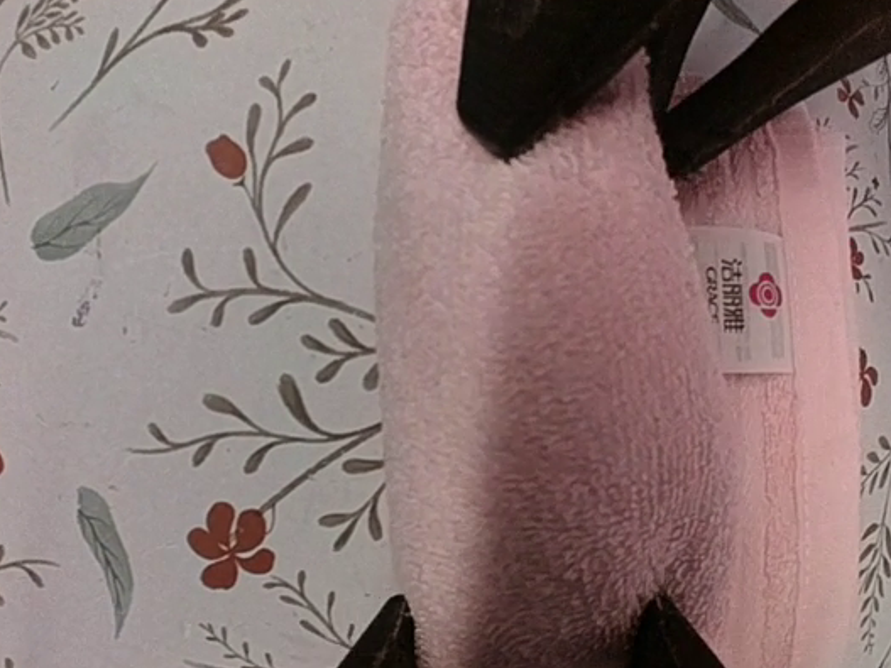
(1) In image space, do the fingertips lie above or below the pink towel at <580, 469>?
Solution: below
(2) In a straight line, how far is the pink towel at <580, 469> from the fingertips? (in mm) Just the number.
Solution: 35
